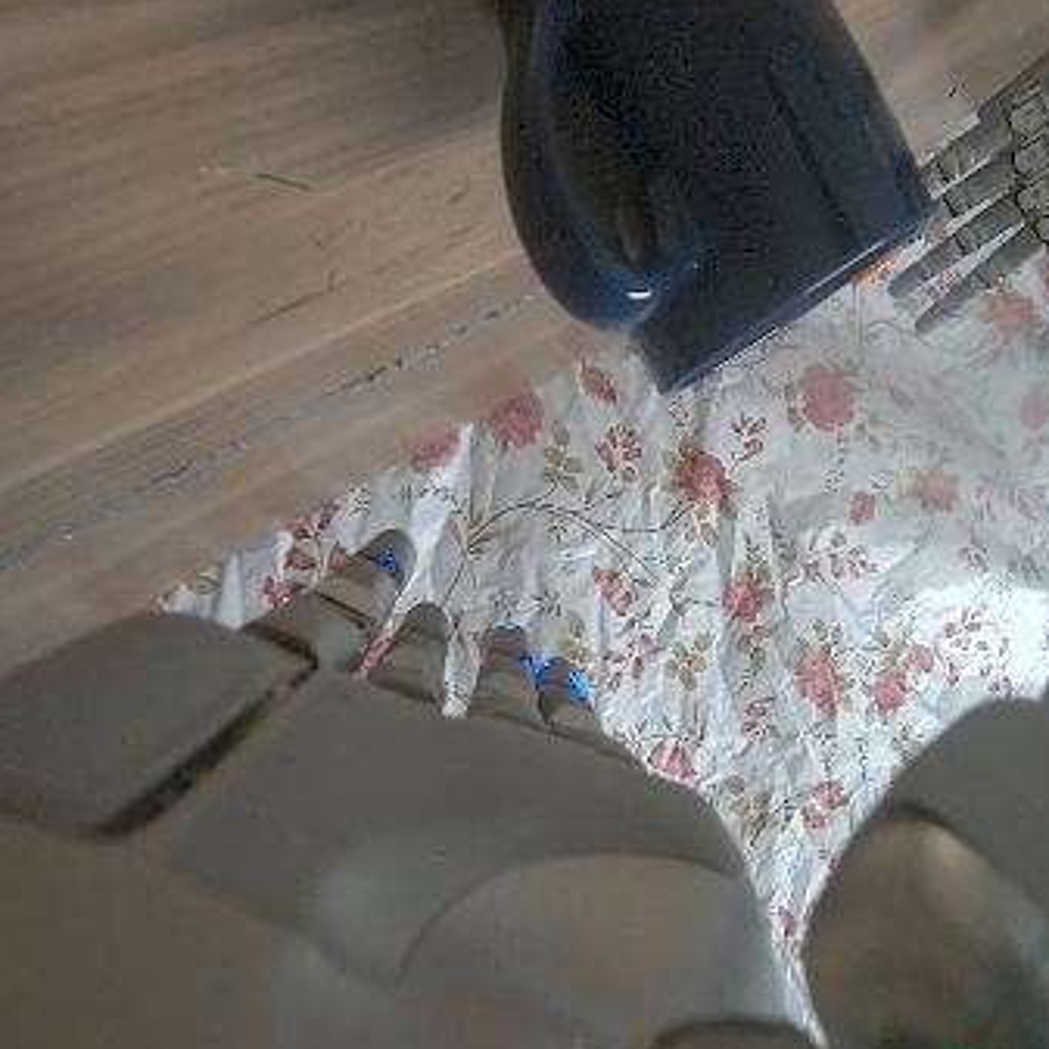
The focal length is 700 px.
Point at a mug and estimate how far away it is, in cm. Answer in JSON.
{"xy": [714, 191], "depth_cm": 15.7}
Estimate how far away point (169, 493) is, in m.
0.364
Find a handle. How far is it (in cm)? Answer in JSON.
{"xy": [611, 287], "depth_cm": 14.0}
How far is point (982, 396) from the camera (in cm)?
96.5
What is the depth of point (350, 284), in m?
0.277
